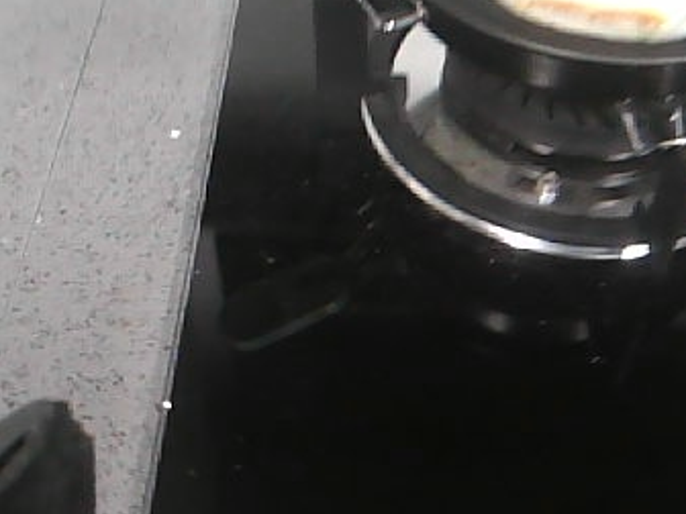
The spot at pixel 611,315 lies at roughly 35 centimeters from the camera.
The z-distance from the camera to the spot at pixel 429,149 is 39 centimeters.
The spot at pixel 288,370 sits 34 centimeters from the camera.
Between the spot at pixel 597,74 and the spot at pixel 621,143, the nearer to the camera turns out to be the spot at pixel 597,74.
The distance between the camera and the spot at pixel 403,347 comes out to 34 centimeters.
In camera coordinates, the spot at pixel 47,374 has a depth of 34 centimeters.
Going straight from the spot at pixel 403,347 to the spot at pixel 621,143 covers 11 centimeters.
